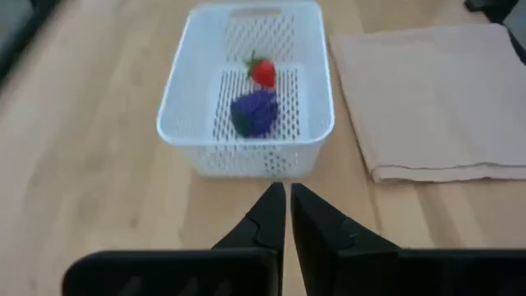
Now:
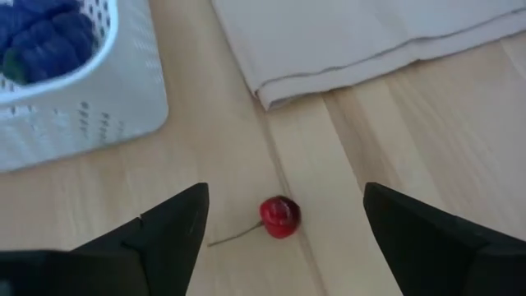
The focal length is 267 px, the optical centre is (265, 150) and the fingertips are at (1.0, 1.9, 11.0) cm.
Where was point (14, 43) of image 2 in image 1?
[255, 115]
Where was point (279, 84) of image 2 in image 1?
[389, 169]
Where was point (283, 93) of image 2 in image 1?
[390, 175]
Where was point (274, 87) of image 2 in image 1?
[385, 170]
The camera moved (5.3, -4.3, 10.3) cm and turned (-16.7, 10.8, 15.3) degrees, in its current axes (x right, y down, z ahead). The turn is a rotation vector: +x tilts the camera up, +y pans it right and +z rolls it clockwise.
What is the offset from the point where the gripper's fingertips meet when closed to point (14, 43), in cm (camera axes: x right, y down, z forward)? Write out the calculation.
Match in image 1: (255, 115)
Lens distortion: small
Without the rotation = (255, 115) rotated by (16.7, -10.8, -15.3) degrees = (179, 40)
Parallax in x = 179 - 14 = 165 px
Pixels from centre = 179 - 265 = -86 px
Depth = (focal length * move right - pixels from centre * move ahead) / parallax = (267 * 5.3 - (-86) * 10.3) / 165 = (1415.1 - (-885.8)) / 165 = 2300.9 / 165 = 13.9 cm
Right of the camera = (x - centre x) * depth / focal length = (14 - 265) * 13.9 / 267 = -13.1 cm
Down from the camera = (y - centre y) * depth / focal length = (43 - 150) * 13.9 / 267 = -5.6 cm
From the fingertips = (right, down, depth) - fingertips = (-13.1, -5.6, 13.9) - (1.0, 1.9, 11.0) = (-14.1, -7.5, 2.9) cm
Between the fingers? no
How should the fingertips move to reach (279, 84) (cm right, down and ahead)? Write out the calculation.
Match in image 1: (389, 169)
Lens distortion: small
Without the rotation = (389, 169) rotated by (16.7, -10.8, -15.3) degrees = (326, 66)
Parallax in x = 326 - 279 = 47 px
Pixels from centre = 326 - 265 = 61 px
Depth = (focal length * move right - pixels from centre * move ahead) / parallax = (267 * 5.3 - 61 * 10.3) / 47 = (1415.1 - 628.3) / 47 = 786.8 / 47 = 16.7 cm
Right of the camera = (x - centre x) * depth / focal length = (279 - 265) * 16.7 / 267 = 0.9 cm
Down from the camera = (y - centre y) * depth / focal length = (84 - 150) * 16.7 / 267 = -4.1 cm
From the fingertips = (right, down, depth) - fingertips = (0.9, -4.1, 16.7) - (1.0, 1.9, 11.0) = (-0.1, -6.0, 5.7) cm
Between the fingers? no
